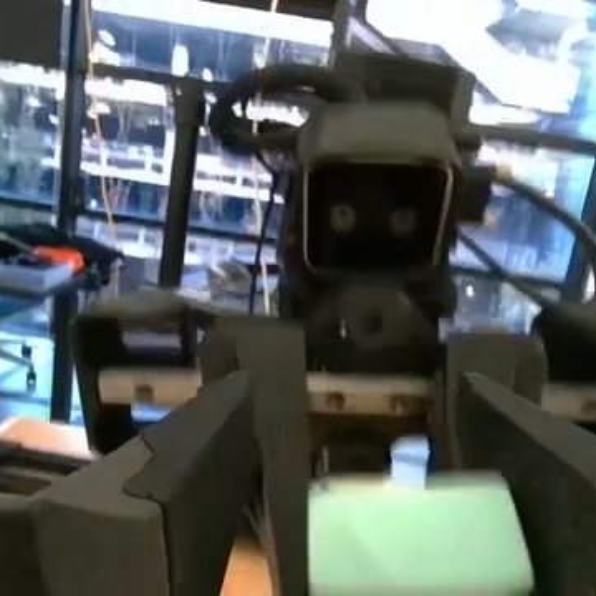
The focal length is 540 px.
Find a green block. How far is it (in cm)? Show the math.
Location: (466, 545)
Edges: (309, 538), (521, 534)
Span in the image = √((521 - 309)² + (538 - 534)²) = 212 px
True span ≈ 3.0 cm
Distance from the camera = focal length · true span / span in the image = 540 · 3.0 / 212 = 7.6 cm
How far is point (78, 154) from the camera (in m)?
3.267
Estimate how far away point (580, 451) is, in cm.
7.0
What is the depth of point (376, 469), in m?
0.178
